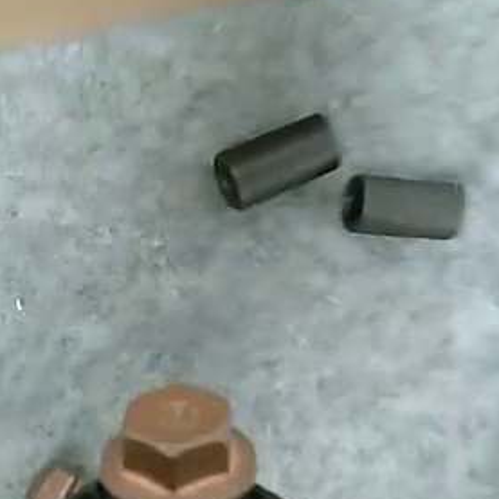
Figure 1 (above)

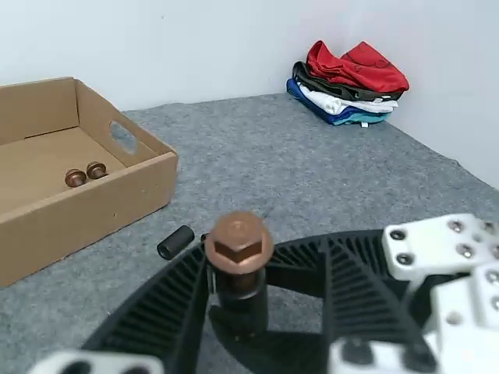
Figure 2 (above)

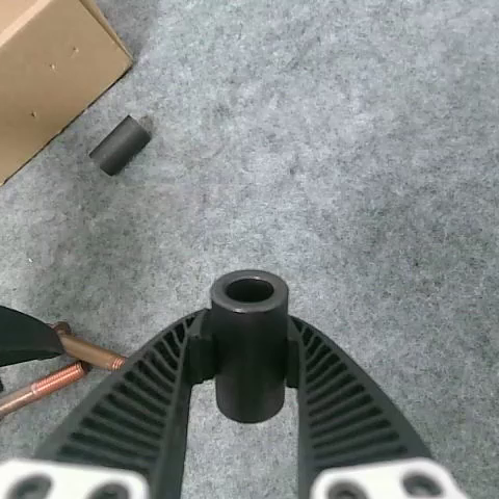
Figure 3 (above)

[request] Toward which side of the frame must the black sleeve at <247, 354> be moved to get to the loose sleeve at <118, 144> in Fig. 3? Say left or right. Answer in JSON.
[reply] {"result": "left"}
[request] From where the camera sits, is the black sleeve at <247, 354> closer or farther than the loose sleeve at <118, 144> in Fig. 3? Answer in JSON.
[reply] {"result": "closer"}
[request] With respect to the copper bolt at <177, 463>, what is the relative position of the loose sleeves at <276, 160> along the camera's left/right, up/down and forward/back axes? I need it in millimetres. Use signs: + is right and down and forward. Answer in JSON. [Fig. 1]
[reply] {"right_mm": 21, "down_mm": -71, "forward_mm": 129}
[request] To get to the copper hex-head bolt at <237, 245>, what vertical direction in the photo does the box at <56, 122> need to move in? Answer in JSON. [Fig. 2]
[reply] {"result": "down"}
